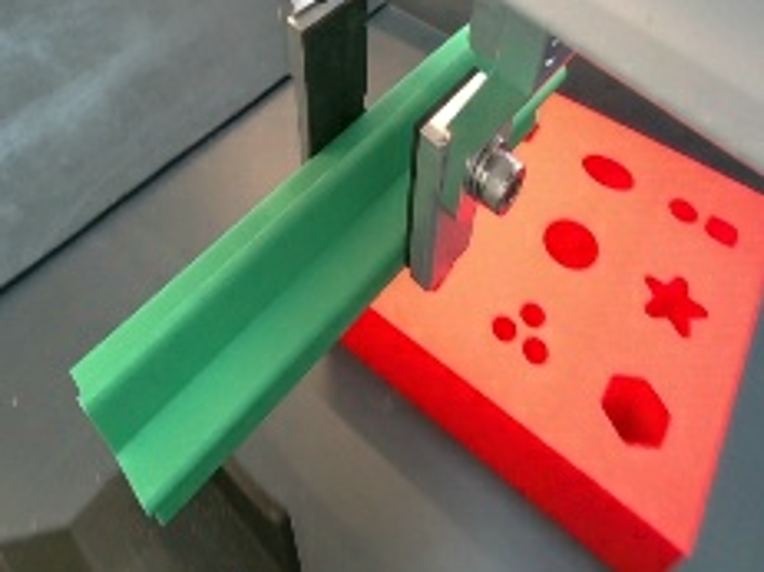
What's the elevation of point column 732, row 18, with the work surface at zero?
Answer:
Approximately 266 mm.
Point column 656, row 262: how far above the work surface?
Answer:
Approximately 49 mm.
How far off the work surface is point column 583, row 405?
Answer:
Approximately 49 mm.
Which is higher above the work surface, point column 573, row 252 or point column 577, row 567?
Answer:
Point column 573, row 252.
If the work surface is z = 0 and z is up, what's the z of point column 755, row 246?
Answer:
Approximately 49 mm.
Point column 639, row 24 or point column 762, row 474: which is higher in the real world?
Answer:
Point column 639, row 24.
